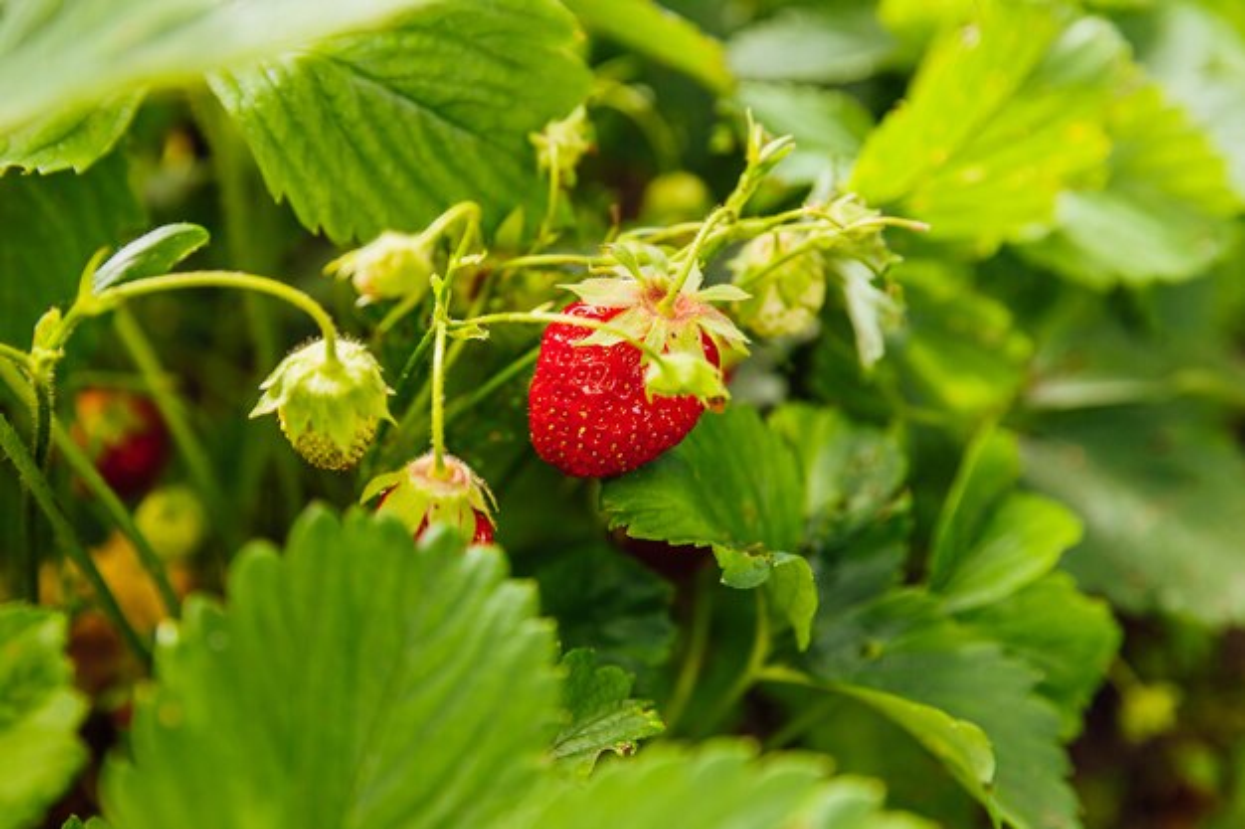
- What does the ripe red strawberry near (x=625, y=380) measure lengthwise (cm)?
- 3.6 cm
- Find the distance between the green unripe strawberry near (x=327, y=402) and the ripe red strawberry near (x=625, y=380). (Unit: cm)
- 4.7 cm
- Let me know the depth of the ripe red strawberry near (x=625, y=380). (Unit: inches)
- 11.9 in
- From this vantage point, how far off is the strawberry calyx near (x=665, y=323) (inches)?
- 11.6 in
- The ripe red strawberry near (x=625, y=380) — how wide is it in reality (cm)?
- 2.6 cm
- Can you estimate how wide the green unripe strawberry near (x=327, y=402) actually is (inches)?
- 0.7 in
